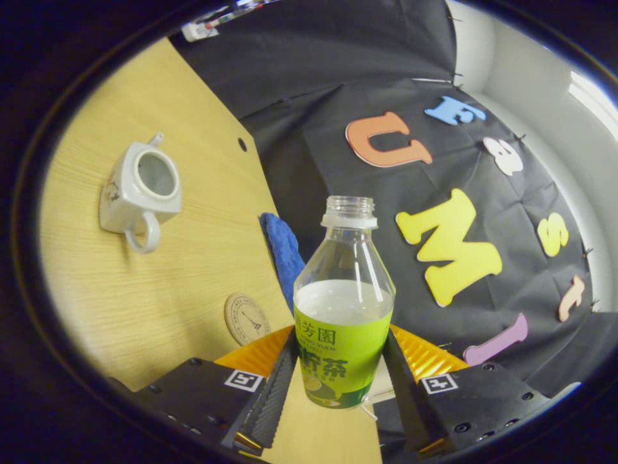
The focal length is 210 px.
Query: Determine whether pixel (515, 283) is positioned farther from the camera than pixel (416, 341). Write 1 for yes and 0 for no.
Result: 1
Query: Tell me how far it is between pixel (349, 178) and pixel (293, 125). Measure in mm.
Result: 424
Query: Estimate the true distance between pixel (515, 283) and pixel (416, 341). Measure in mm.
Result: 739
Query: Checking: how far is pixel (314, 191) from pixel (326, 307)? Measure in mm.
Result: 610
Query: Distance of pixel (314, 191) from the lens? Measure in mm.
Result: 674
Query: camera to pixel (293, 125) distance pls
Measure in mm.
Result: 811
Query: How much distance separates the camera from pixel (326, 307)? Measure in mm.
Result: 96
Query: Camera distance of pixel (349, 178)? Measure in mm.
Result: 666
